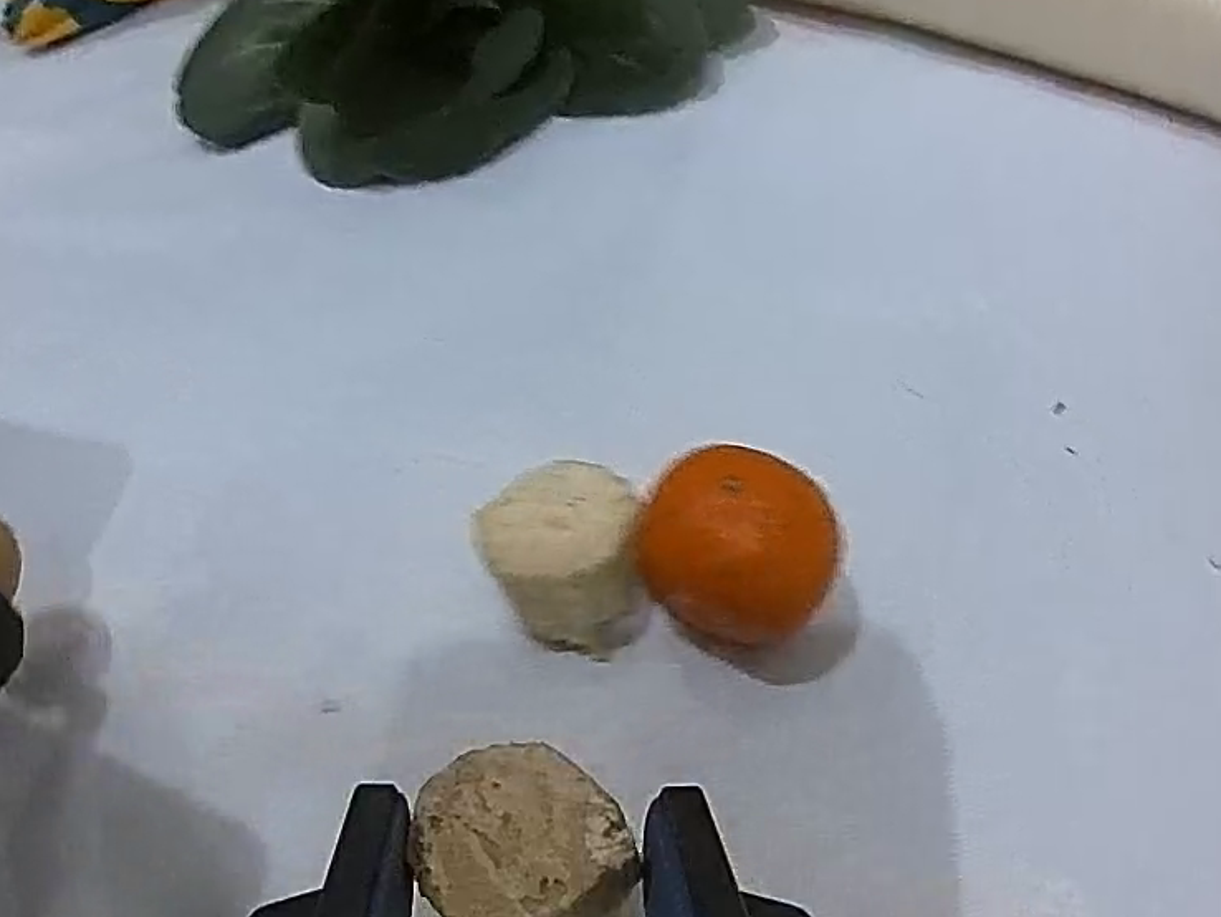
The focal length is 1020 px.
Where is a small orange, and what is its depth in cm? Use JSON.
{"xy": [733, 547], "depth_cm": 15.2}
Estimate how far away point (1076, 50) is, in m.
0.241
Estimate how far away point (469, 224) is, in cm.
24.8
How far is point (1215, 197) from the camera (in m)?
0.220
